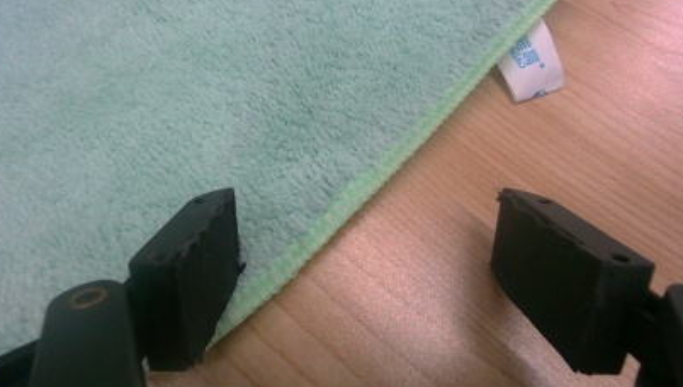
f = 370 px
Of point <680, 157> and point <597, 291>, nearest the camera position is point <597, 291>.
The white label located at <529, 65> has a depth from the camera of 130 mm.
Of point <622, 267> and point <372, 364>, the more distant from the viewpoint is point <372, 364>.
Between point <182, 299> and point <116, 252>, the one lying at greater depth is point <116, 252>.
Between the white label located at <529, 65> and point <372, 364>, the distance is 112 mm.
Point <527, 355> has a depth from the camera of 96 mm.
